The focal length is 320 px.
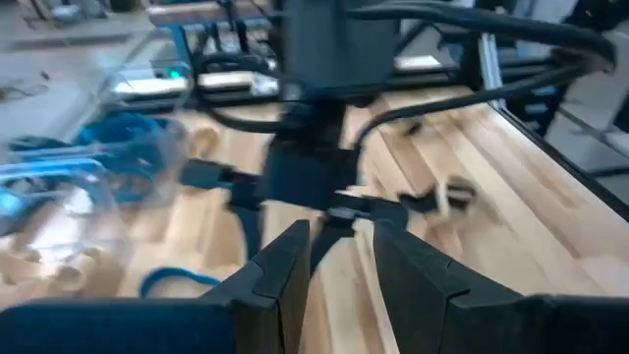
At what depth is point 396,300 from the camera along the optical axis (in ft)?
0.278

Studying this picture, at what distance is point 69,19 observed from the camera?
453.1 centimetres

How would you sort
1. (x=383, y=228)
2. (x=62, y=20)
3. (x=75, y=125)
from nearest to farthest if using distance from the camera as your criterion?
(x=383, y=228)
(x=75, y=125)
(x=62, y=20)

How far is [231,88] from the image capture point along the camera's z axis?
65.8 centimetres

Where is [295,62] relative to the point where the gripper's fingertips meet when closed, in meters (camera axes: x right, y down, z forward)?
(-0.022, -0.086, 0.073)

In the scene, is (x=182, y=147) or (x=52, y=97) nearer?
(x=182, y=147)

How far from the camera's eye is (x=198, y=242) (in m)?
0.368

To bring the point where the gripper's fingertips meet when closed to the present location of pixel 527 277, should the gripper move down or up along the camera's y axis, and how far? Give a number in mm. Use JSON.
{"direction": "down", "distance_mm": 79}

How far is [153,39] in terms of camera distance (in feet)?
12.902

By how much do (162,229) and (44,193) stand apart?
20.4 centimetres

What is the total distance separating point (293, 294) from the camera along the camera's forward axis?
70mm

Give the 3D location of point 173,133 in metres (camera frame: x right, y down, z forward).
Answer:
(-0.221, -0.072, 0.490)

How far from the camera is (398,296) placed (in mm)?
84

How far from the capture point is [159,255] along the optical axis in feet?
1.169

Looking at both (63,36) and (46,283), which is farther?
(63,36)

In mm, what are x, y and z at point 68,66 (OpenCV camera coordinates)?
(-2700, -1231, 3423)

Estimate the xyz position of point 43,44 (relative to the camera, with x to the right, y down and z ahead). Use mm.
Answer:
(-3350, -1655, 3868)

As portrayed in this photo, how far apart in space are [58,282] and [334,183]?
282mm

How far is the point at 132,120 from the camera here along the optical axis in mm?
512

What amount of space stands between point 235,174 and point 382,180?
243 mm

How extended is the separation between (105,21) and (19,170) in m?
5.606

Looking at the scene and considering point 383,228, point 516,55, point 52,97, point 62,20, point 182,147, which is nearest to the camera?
point 383,228

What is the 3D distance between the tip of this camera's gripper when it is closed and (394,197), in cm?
31.7

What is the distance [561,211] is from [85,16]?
6.130 meters

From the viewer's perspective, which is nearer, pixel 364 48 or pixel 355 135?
pixel 364 48

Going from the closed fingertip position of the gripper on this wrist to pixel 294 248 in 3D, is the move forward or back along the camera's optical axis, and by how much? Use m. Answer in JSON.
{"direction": "back", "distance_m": 0.028}

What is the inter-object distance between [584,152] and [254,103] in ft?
6.877
